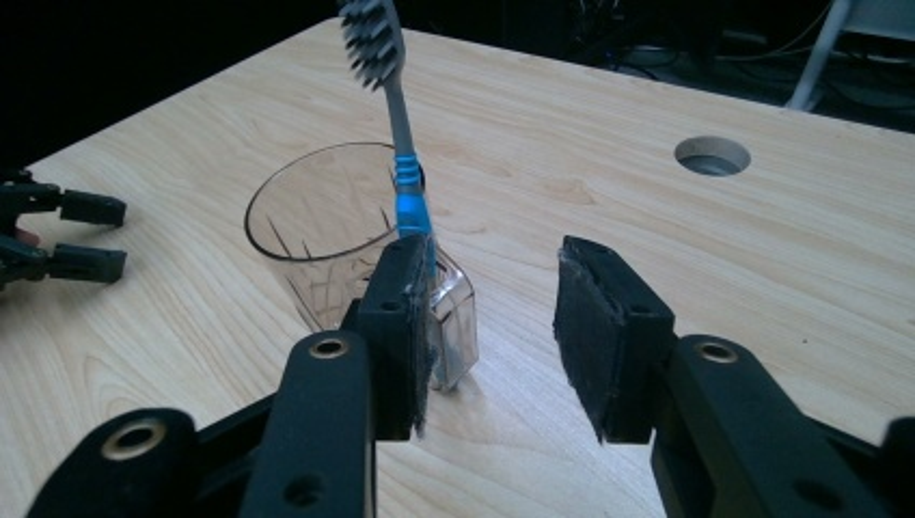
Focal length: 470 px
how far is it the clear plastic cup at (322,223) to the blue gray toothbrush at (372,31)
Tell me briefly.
Best guess: 5.2 inches.
